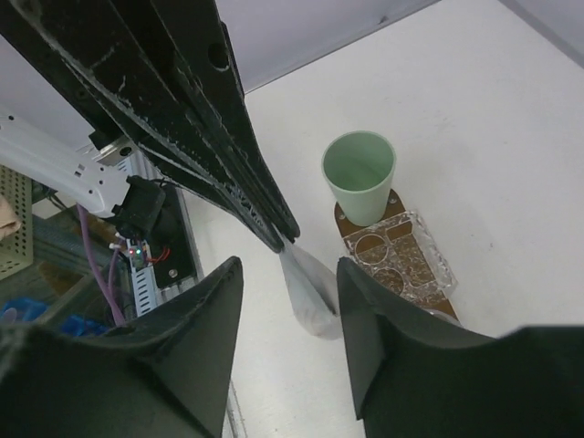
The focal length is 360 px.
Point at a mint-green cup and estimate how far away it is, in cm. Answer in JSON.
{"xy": [359, 159], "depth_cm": 47.7}
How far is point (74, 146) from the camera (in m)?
0.782
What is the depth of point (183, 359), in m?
0.069
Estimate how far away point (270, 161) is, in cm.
64.5
